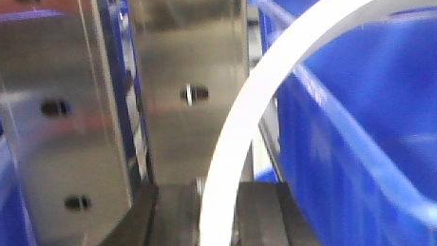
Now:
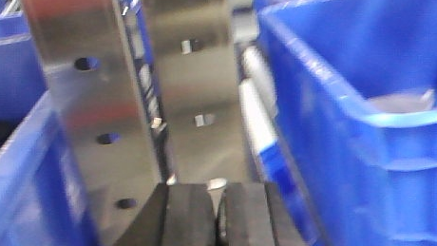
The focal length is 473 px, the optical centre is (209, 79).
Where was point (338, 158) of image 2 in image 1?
[360, 232]
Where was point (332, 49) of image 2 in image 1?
[345, 85]
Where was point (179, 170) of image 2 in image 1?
hidden
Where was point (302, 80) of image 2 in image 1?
[315, 123]
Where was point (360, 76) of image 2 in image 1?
[373, 116]
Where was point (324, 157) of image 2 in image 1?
[338, 222]
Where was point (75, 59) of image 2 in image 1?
[40, 99]
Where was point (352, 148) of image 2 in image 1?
[385, 232]
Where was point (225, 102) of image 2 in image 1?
hidden
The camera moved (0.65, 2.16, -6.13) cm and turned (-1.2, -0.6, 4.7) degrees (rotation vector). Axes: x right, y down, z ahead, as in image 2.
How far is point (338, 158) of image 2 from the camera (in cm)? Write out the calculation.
Match in image 1: (360, 232)
Lens distortion: small
Corrected for the turn = (360, 232) rotated by (1.2, 0.6, -4.7) degrees = (376, 209)
Shift in y = 209 - 158 = 51 px
Pixels from centre = 209 - 79 = 130 px
Depth = (focal length · move down - pixels from centre · move ahead) / shift = (473 · 2.16 - 130 · (-6.13)) / 51 = (1021.68 - (-796.9)) / 51 = 1818.58 / 51 = 35.7 cm
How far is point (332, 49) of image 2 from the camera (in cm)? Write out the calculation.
Match in image 1: (345, 85)
Lens distortion: small
Corrected for the turn = (345, 85) rotated by (1.2, 0.6, -4.7) degrees = (350, 64)
Shift in x = 350 - 332 = 18 px
Pixels from centre = 350 - 209 = 141 px
Depth = (focal length · move right - pixels from centre · move ahead) / shift = (473 · 0.65 - 141 · (-6.13)) / 18 = (307.45 - (-864.33)) / 18 = 1171.78 / 18 = 65.1 cm
